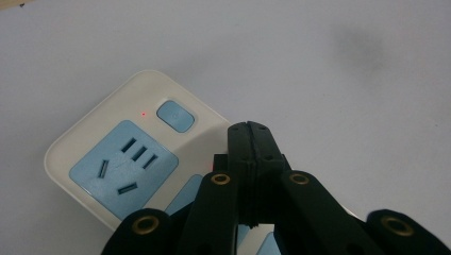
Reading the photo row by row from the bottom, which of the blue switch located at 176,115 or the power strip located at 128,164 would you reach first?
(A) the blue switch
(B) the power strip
(B)

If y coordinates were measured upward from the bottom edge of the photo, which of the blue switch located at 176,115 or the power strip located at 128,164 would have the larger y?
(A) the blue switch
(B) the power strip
(A)

